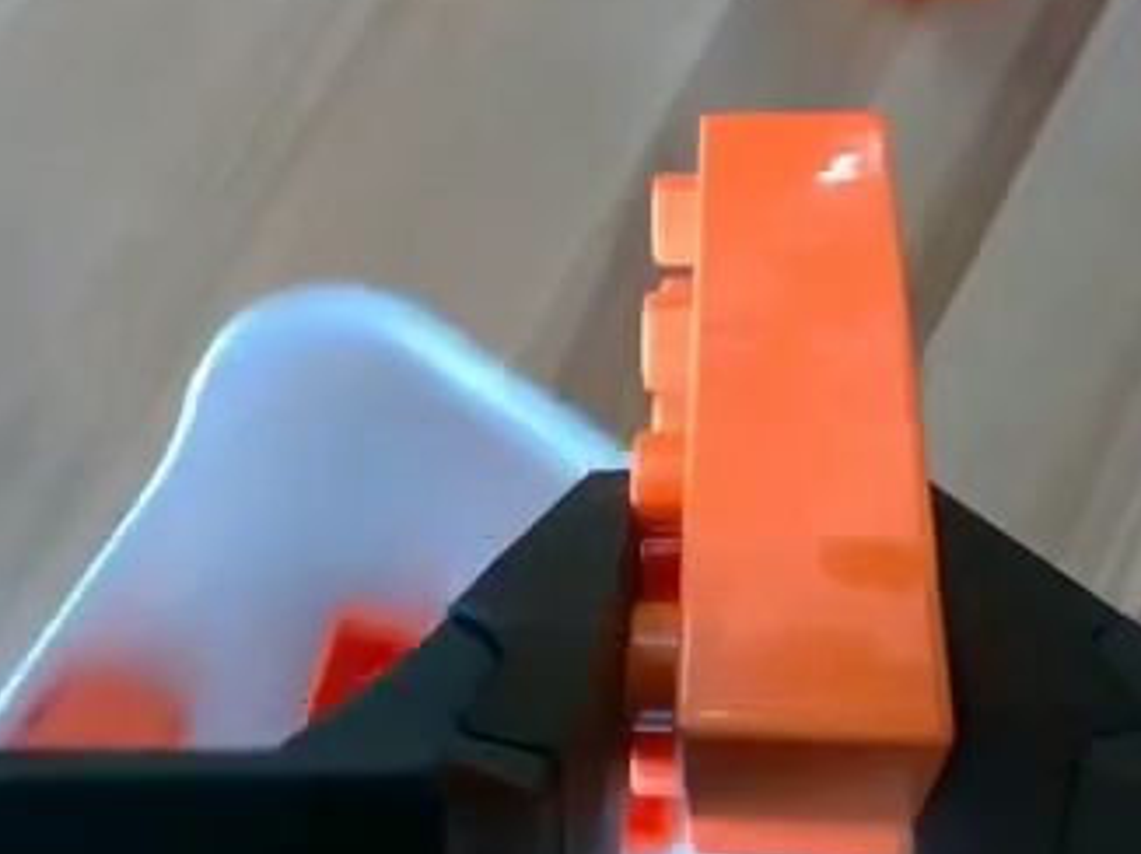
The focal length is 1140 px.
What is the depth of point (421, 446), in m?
0.266
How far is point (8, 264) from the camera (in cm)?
24.9
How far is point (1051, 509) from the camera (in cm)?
29.9
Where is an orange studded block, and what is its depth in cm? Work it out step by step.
Location: (803, 502)
Edges: (635, 488), (925, 488)
Span in pixels = 925 - 635 = 290 px
True span ≈ 2.3 cm
Depth = focal length * true span / span in pixels = 1140 * 2.3 / 290 = 9.0 cm
